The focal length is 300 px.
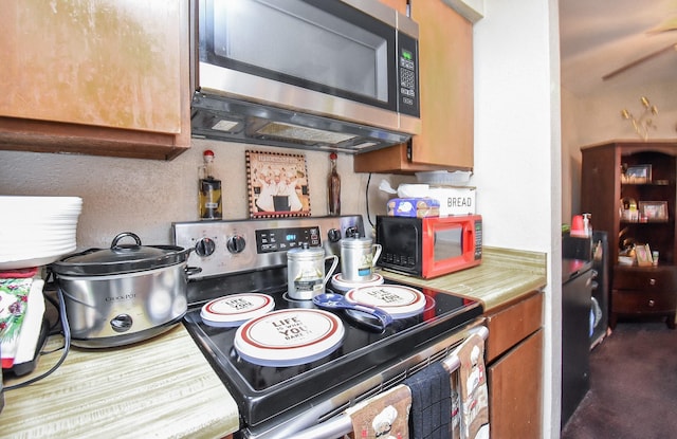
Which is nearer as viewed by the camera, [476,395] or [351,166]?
[476,395]

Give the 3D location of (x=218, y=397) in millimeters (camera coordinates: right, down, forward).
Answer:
(-183, 271, 457)

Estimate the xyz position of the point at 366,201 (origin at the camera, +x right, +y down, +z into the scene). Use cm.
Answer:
(13, -9, 143)

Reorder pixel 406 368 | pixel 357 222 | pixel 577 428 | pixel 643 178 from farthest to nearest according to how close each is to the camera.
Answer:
1. pixel 643 178
2. pixel 577 428
3. pixel 357 222
4. pixel 406 368

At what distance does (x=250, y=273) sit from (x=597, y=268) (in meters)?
2.64

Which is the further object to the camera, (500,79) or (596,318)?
(596,318)

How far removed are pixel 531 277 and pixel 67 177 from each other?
1.54 m

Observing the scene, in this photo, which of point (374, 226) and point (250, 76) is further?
point (374, 226)

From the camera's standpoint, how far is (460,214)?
4.18ft

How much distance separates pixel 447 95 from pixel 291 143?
672mm

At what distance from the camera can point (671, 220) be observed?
278 cm

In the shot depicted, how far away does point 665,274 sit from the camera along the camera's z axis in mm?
2662

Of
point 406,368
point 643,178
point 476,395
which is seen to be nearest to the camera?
point 406,368

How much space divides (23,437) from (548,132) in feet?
5.12

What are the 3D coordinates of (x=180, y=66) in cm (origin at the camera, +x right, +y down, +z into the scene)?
(-34, -33, 65)

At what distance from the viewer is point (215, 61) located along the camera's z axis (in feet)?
2.18

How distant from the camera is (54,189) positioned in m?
0.79

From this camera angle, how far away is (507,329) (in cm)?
97

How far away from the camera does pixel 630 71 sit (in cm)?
264

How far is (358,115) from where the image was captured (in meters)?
0.90

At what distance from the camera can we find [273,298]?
0.90 m

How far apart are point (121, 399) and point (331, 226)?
2.67 feet

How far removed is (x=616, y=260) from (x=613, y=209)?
1.54 ft
